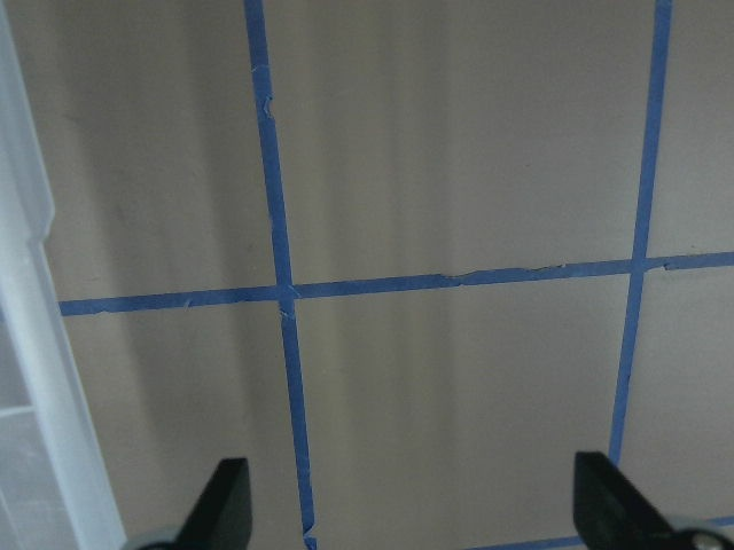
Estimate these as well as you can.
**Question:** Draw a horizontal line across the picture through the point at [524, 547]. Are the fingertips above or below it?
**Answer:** The fingertips appear above the point at [524, 547] in the picture.

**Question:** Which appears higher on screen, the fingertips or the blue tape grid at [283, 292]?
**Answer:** The blue tape grid at [283, 292] is higher in the picture.

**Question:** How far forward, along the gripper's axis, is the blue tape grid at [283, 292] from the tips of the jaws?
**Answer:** 19.1 centimetres or so.

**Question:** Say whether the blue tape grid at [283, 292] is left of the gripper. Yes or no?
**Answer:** yes

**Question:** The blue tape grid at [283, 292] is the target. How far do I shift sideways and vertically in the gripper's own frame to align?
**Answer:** It's 6.8 centimetres left and 2.5 centimetres up.

